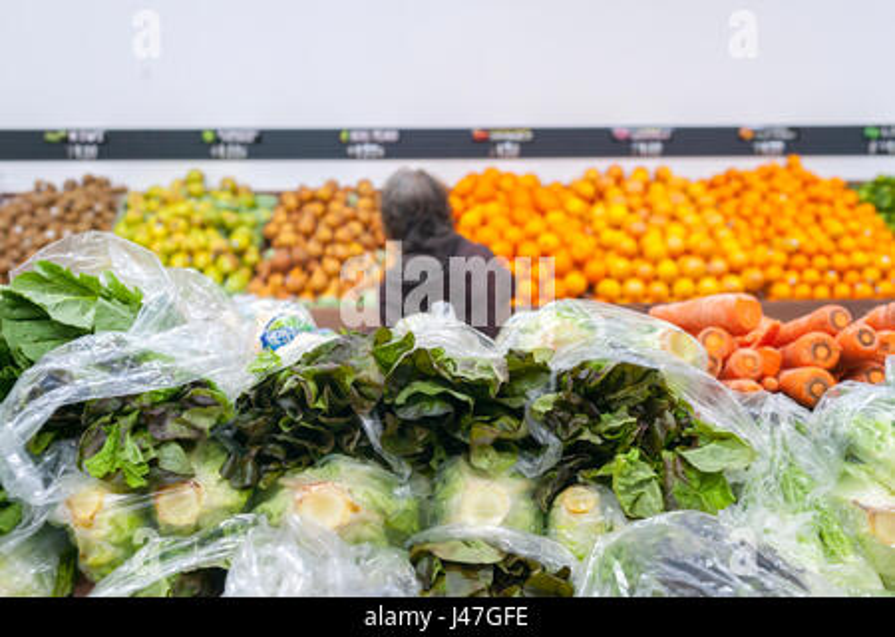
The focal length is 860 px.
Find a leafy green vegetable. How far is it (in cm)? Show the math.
Position in the image: (637, 440)
Edges: (539, 397), (732, 494)
Apparent size = sqrt((732 - 539)**2 + (494 - 397)**2) = 216 px
Actual size ~ 20.0 cm
Distance from the camera = focal length * actual size / apparent size = 860 * 20.0 / 216 = 79.6 cm
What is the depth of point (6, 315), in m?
0.835
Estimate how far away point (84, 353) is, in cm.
80.3
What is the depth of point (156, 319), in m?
0.856
